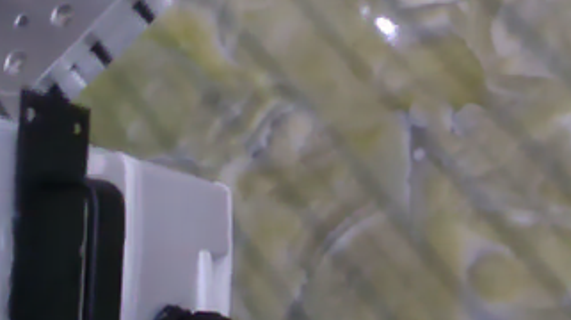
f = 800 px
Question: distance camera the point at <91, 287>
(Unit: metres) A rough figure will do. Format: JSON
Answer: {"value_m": 0.32}

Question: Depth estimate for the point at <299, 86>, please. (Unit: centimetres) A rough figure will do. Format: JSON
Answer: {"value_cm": 48}

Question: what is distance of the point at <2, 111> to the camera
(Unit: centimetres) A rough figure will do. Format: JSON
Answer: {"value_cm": 57}

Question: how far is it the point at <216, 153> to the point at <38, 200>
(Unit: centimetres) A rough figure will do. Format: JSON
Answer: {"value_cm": 18}

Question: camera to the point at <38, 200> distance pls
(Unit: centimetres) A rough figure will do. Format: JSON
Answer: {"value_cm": 33}

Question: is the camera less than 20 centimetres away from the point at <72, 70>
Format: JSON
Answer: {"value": false}

